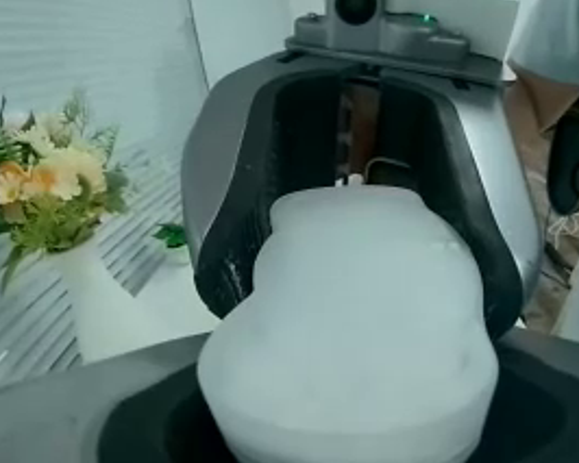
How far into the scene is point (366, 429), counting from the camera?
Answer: 6.5 centimeters.
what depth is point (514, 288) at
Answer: 5.9 centimeters.
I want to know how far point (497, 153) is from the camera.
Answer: 7.6 centimeters.
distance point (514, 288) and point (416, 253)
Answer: 2.5 centimeters.
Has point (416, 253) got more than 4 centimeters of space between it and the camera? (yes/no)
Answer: Yes.
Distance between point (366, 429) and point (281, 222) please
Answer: 5.0 centimeters.
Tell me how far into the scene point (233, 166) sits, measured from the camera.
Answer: 8.1 centimeters.
